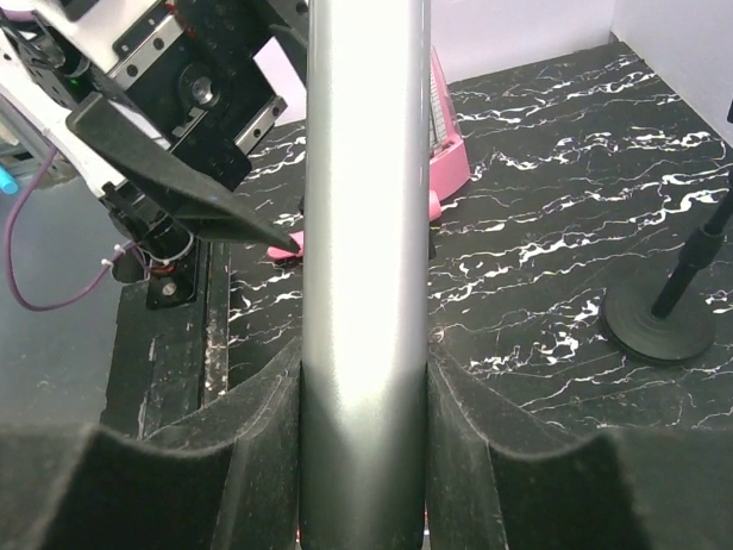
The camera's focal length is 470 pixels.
What's the depth to the surface at column 419, row 473?
A) 11.0cm
B) 6.6cm
-> A) 11.0cm
What's the camera depth reading for the surface at column 282, row 263?
A) 63.7cm
B) 129.7cm
C) 264.1cm
-> A) 63.7cm
ok so the surface at column 622, row 66 and the surface at column 645, row 163, which one is further away from the camera in this shot
A) the surface at column 622, row 66
B) the surface at column 645, row 163
-> A) the surface at column 622, row 66
I need the actual distance from the surface at column 622, row 66 to the surface at column 282, row 263, not the on-screen one.
A) 64.4cm
B) 33.8cm
-> A) 64.4cm
Tell me which of the surface at column 89, row 395 and the surface at column 176, row 91 is more distant from the lens.
A) the surface at column 176, row 91
B) the surface at column 89, row 395
-> B) the surface at column 89, row 395
I'd like to know the distance between the surface at column 419, row 473 and the surface at column 87, row 64.
A) 35.4cm
B) 24.8cm
C) 17.4cm
-> A) 35.4cm
Is the separation between the surface at column 87, row 64 and the camera under 70cm?
A) Yes
B) No
-> A) Yes
Measure the straight-line distance from the surface at column 89, row 395 to the surface at column 645, row 163.
A) 11.5cm
B) 21.7cm
C) 78.1cm
D) 41.2cm
-> C) 78.1cm
